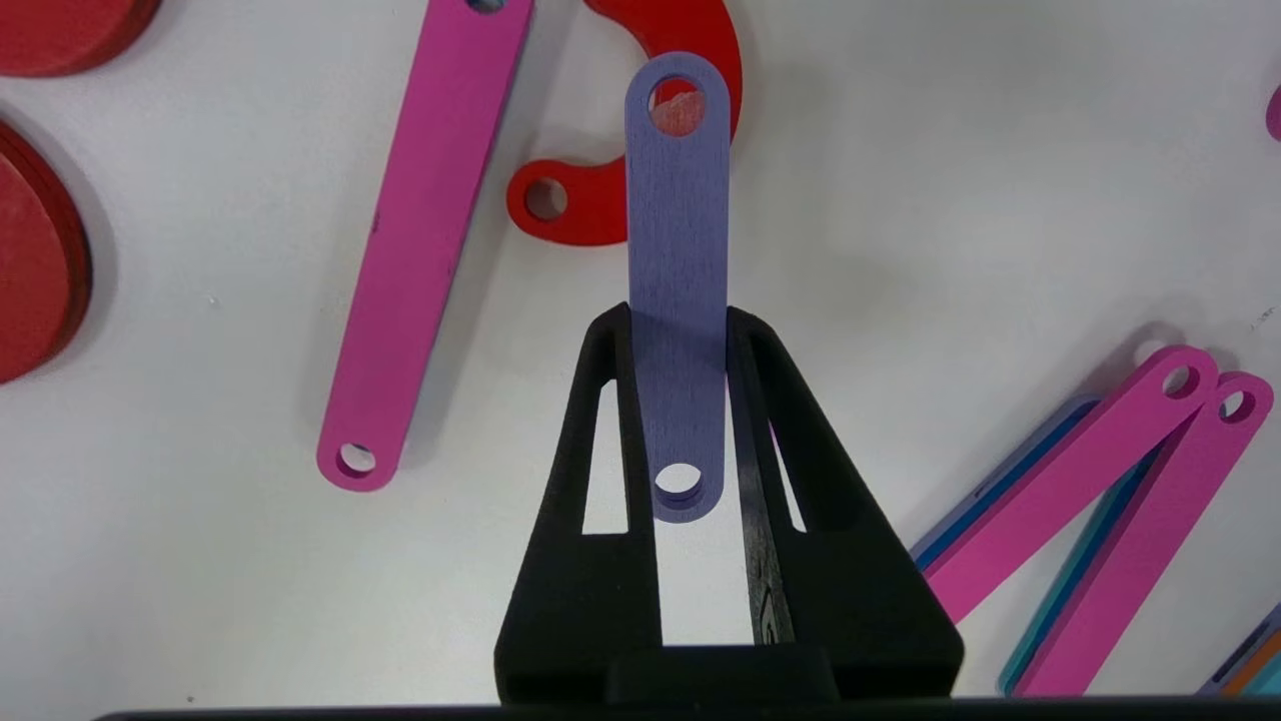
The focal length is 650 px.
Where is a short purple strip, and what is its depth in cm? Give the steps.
Location: (677, 251)
Edge pixels: (677, 52), (677, 523)
Size in the image = 523 − 52 = 471 px
Real size ≈ 8.9 cm
Distance from the camera = focal length × real size / size in the image = 650 × 8.9 / 471 = 12.3 cm
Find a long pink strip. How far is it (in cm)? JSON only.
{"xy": [421, 230], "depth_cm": 14.6}
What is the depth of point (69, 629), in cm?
18.4
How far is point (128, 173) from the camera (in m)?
0.146
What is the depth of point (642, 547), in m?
0.078
